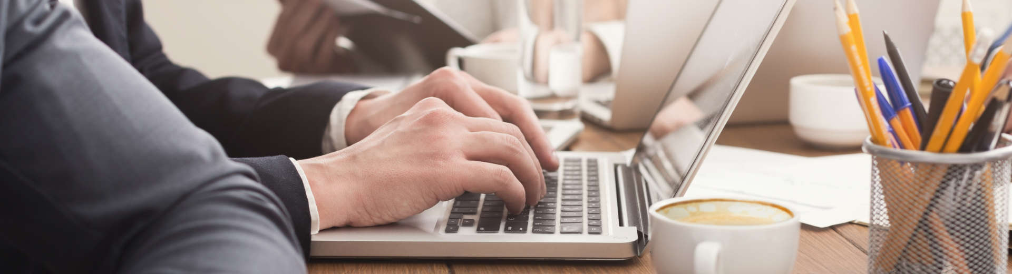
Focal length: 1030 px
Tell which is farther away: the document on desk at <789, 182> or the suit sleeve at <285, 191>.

The document on desk

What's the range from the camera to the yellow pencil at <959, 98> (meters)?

0.600 m

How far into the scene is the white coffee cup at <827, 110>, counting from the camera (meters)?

1.047 m

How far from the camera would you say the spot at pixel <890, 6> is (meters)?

1.106 m

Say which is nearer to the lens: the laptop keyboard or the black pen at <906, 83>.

The black pen

